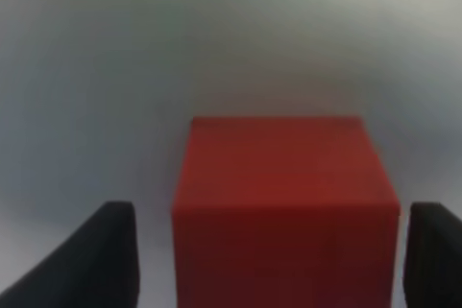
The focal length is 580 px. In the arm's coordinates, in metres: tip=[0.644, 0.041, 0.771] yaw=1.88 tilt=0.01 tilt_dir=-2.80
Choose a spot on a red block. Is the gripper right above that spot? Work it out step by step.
Red block: at (286, 208)
Going straight down, the gripper lands at: (275, 223)
Gap right in the image ≈ 0.001 m
Gap up in the image ≈ 0.016 m
Image right, in the arm's axes = (cos(yaw), sin(yaw)) = (cos(1.88), sin(1.88)) = (-0.304, 0.953)
Image up, in the arm's axes = (-sin(yaw), cos(yaw)) = (-0.953, -0.304)
Move = gap right * image right + gap up * image up = 0.001 * (-0.304, 0.953) + 0.016 * (-0.953, -0.304) = (-0.016, -0.004) m
Target = tip + move = (0.644, 0.041) + (-0.016, -0.004) = (0.628, 0.037) m
Length of the move = sqrt((-0.016)^2 + (-0.004)^2) = 0.016 m
Lined up (within 0.02 m)? 0.016 < 0.02, so yes
